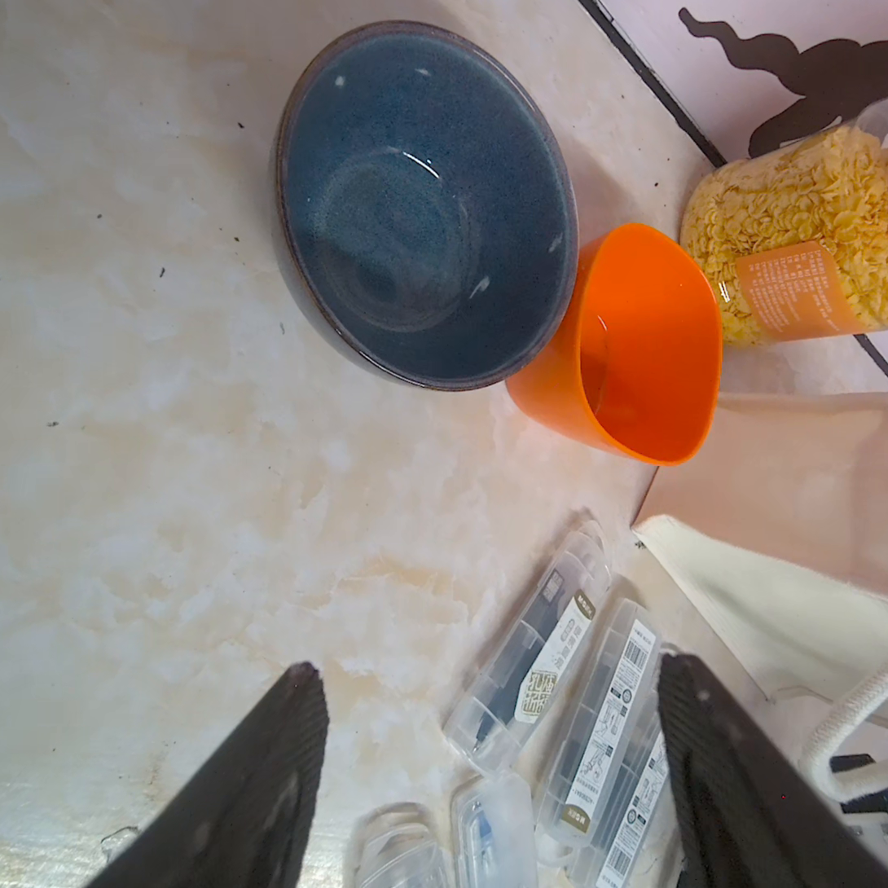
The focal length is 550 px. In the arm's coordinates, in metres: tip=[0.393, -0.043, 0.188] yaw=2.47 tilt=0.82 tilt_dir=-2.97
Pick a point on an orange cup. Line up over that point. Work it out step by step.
Orange cup: at (619, 384)
Where the gripper would land: (255, 553)
Error right in the image ≈ 0.215 m
Error up in the image ≈ 0.079 m
Image right, in the arm's axes = (cos(yaw), sin(yaw)) = (cos(2.47), sin(2.47)) = (-0.783, 0.622)
Image up, in the arm's axes = (-sin(yaw), cos(yaw)) = (-0.622, -0.783)
Move = error right × image right + error up × image up = 0.215 × (-0.783, 0.622) + 0.079 × (-0.622, -0.783) = (-0.217, 0.072) m
Target = tip + move = (0.393, -0.043) + (-0.217, 0.072) = (0.176, 0.029) m
Length of the move = √((-0.217)² + 0.072²) = 0.229 m
Lined up already (within 0.02 m)? 0.229 ≥ 0.02, so no
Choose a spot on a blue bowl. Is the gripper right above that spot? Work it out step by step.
Blue bowl: at (424, 191)
Where the gripper would land: (255, 553)
Error right in the image ≈ 0.071 m
Error up in the image ≈ 0.163 m
Image right, in the arm's axes = (cos(yaw), sin(yaw)) = (cos(2.47), sin(2.47)) = (-0.783, 0.622)
Image up, in the arm's axes = (-sin(yaw), cos(yaw)) = (-0.622, -0.783)
Move = error right × image right + error up × image up = 0.071 × (-0.783, 0.622) + 0.163 × (-0.622, -0.783) = (-0.157, -0.083) m
Target = tip + move = (0.393, -0.043) + (-0.157, -0.083) = (0.236, -0.126) m
Length of the move = √((-0.157)² + (-0.083)²) = 0.178 m
Lined up (within 0.02 m)? 0.178 ≥ 0.02, so no
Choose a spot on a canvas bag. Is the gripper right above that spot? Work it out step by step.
Canvas bag: at (819, 531)
Where the gripper would land: (255, 553)
Error right in the image ≈ 0.260 m
Error up in the image ≈ -0.001 m
Image right, in the arm's axes = (cos(yaw), sin(yaw)) = (cos(2.47), sin(2.47)) = (-0.783, 0.622)
Image up, in the arm's axes = (-sin(yaw), cos(yaw)) = (-0.622, -0.783)
Move = error right × image right + error up × image up = 0.260 × (-0.783, 0.622) + (-0.001) × (-0.622, -0.783) = (-0.203, 0.163) m
Target = tip + move = (0.393, -0.043) + (-0.203, 0.163) = (0.190, 0.120) m
Length of the move = √((-0.203)² + 0.163²) = 0.260 m
Lined up (within 0.02 m)? 0.260 ≥ 0.02, so no
